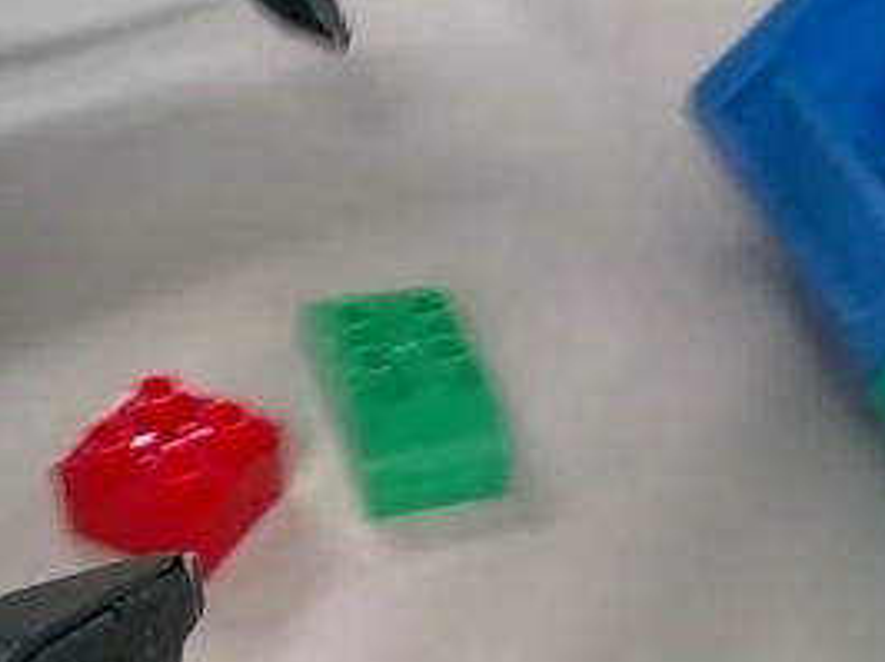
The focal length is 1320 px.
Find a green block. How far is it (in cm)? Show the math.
Position in the image: (397, 367)
Edges: (340, 421), (485, 373)
Apparent size = √((485 - 340)² + (421 - 373)²) = 153 px
Physical size ≈ 3.2 cm
Depth = focal length × physical size / apparent size = 1320 × 3.2 / 153 = 27.6 cm
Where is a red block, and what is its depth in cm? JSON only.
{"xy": [177, 470], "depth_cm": 24.5}
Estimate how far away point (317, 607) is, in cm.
24.9
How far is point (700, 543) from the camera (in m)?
0.269
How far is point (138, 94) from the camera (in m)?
0.375
